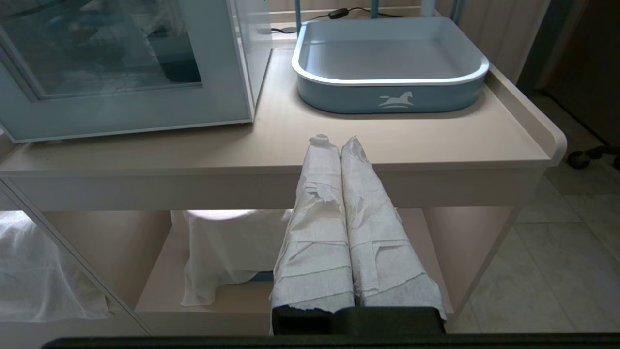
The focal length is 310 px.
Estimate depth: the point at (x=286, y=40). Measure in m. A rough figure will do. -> 0.78
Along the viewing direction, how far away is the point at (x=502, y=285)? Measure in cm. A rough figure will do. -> 131
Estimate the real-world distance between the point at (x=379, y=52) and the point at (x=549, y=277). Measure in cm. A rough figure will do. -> 126
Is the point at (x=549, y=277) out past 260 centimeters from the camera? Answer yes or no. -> No.
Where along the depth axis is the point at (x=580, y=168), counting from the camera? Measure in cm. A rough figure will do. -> 171
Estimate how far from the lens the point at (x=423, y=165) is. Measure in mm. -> 443
